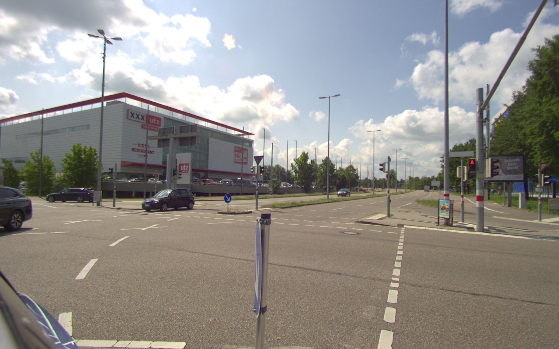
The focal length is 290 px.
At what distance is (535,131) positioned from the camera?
97.8 ft

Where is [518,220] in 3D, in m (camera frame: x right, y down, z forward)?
(16.30, 3.06, 19.48)

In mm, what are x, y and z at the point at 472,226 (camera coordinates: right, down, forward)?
(9394, 2482, 13853)

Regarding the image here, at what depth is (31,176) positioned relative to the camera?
1889 inches

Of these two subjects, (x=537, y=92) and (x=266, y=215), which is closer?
(x=266, y=215)

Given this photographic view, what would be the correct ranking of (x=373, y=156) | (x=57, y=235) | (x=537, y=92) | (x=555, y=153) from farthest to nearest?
(x=373, y=156), (x=537, y=92), (x=555, y=153), (x=57, y=235)

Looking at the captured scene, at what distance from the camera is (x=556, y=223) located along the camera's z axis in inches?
707

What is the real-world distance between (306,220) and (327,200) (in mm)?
17657

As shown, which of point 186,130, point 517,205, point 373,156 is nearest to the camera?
point 186,130

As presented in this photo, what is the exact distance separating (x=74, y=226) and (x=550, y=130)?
36.8m

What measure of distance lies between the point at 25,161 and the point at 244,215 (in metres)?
51.5

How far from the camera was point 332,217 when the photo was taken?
16.5 m

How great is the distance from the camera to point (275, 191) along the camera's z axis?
59524 millimetres

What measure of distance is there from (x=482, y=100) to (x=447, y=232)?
601 cm

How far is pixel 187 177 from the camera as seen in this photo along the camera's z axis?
130 ft

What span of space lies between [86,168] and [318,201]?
3416 cm

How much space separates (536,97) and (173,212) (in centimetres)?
3852

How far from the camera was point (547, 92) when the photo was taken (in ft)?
109

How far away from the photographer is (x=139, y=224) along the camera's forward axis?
11.7 metres

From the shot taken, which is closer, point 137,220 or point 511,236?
point 511,236

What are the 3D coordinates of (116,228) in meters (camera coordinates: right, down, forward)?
(-5.69, 1.92, 10.38)

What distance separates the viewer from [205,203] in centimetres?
2980

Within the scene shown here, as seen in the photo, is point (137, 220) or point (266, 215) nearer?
point (137, 220)
